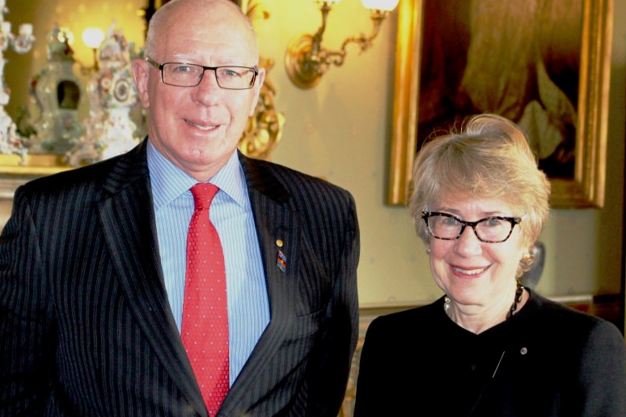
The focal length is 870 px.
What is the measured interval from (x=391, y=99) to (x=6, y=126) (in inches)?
93.5

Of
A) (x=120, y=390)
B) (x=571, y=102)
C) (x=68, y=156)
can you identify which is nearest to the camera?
(x=120, y=390)

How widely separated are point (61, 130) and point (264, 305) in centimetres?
218

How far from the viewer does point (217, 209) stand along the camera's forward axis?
212 centimetres

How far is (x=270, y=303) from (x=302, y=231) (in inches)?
9.6

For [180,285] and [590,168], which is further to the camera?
[590,168]

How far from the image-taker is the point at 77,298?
6.55 ft

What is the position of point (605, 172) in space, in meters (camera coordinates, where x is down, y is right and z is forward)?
(-0.26, 2.15, 6.41)

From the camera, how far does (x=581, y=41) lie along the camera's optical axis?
6.03 metres

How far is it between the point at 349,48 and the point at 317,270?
3.06 meters

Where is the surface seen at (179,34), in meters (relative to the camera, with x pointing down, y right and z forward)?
(-0.41, -0.31, 2.05)

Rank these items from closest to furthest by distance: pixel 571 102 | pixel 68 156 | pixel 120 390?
1. pixel 120 390
2. pixel 68 156
3. pixel 571 102

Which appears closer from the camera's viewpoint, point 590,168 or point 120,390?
point 120,390

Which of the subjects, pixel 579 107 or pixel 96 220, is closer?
pixel 96 220

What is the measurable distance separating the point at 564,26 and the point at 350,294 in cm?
421

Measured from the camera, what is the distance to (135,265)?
2.00 metres

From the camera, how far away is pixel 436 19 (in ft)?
17.3

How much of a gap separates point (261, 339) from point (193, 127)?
20.3 inches

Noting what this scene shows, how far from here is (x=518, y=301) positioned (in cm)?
205

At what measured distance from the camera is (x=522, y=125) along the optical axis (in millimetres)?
5797

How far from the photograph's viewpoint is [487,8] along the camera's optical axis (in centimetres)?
557

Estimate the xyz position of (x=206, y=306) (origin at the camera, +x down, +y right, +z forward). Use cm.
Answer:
(23, -25, 201)

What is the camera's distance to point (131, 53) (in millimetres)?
3985
